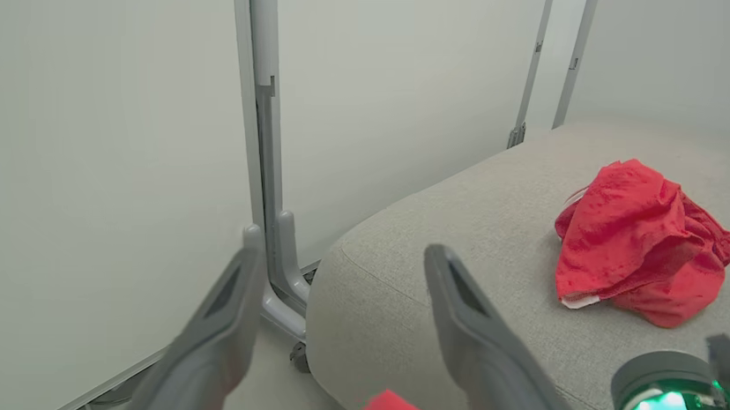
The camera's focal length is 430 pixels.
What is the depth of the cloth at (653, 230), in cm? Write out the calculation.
Physical size: about 13.1 cm
Endpoints: (611, 299), (680, 188)
Size in pixels = sqrt((680 - 611)^2 + (299 - 188)^2) = 131 px
Distance from the camera = focal length * physical size / size in pixels = 430 * 13.1 / 131 = 43.0 cm
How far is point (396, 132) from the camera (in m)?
1.025
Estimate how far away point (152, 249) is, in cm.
65.9
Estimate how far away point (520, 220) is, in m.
0.587
